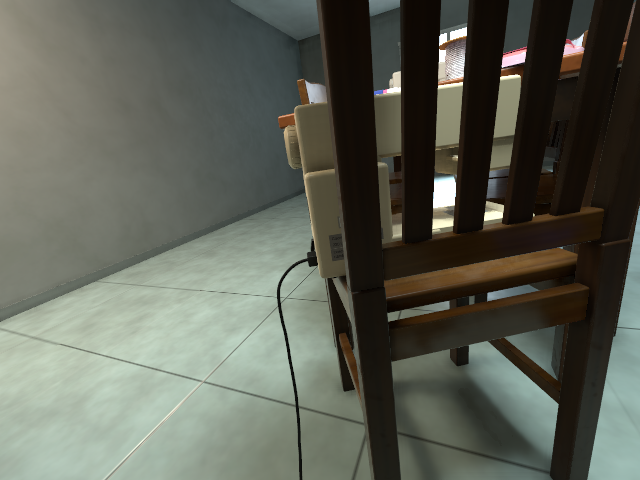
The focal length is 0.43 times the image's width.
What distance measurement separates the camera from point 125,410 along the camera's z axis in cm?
89.9

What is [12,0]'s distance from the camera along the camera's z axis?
5.697ft

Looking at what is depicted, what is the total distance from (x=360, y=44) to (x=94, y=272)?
252.8cm

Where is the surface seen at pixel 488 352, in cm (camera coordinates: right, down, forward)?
(53.1, 35.4, 91.6)

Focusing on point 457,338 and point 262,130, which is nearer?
point 457,338

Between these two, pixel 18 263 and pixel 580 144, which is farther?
pixel 18 263

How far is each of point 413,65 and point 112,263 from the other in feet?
8.538

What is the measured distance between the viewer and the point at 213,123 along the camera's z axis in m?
3.195

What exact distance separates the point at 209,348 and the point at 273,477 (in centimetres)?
60.4

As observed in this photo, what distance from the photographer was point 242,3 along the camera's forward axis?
3.543 m

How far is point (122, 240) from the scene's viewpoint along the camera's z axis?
2.306 meters

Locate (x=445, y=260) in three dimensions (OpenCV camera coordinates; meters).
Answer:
(0.163, 0.027, 0.377)

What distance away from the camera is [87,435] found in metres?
0.830

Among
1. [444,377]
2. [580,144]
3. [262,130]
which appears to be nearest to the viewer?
[580,144]

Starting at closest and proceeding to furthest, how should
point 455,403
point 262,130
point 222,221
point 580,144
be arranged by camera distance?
point 580,144 → point 455,403 → point 222,221 → point 262,130

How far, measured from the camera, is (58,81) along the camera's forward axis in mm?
1937

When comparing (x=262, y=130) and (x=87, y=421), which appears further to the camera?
(x=262, y=130)

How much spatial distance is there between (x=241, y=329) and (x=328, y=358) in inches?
17.37

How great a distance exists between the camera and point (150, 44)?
2.532 meters

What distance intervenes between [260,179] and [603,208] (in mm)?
3855

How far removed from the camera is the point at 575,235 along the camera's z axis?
0.393 metres

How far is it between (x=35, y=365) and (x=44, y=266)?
0.953m

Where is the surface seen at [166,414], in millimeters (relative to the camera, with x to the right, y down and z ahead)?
(-455, 517, 862)
